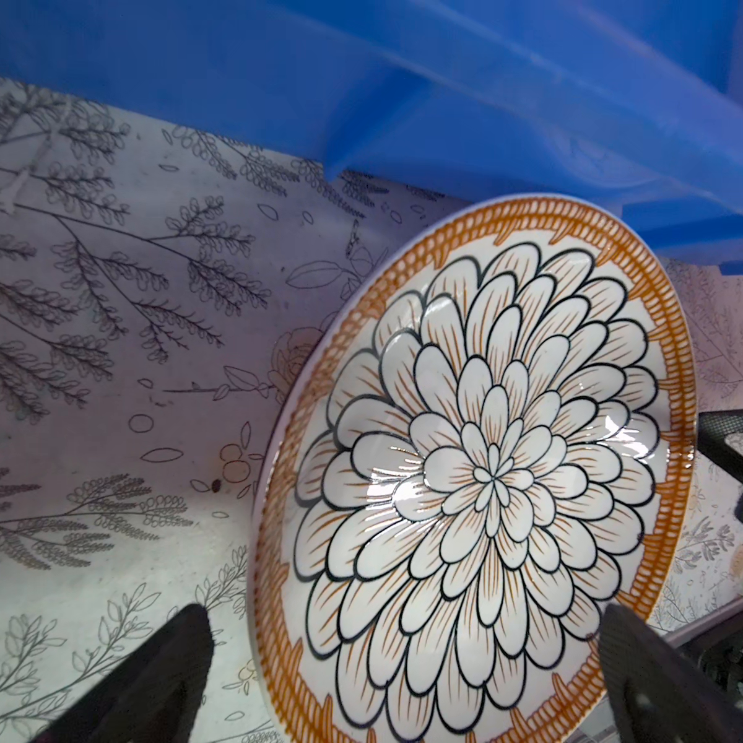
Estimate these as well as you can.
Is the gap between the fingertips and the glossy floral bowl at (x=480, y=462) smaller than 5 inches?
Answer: yes
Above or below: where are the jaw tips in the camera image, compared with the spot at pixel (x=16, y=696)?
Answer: above
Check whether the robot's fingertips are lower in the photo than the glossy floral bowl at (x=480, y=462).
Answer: yes
